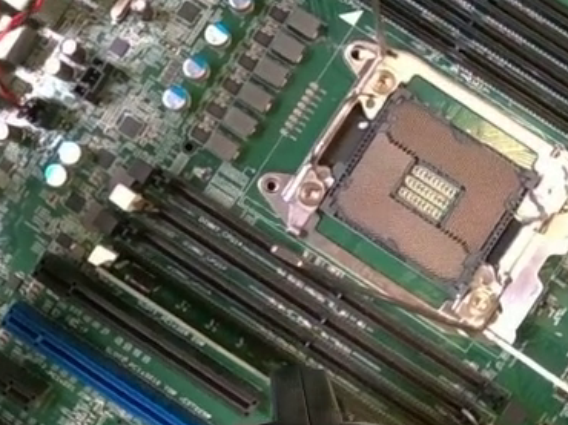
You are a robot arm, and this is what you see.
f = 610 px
**Could you tell me the width of the processor socket? (Unit: inches) Just the number.**
2.3

**What's the distance from my viewpoint to the processor socket? (Unit: inches) Just the number.**
8.4

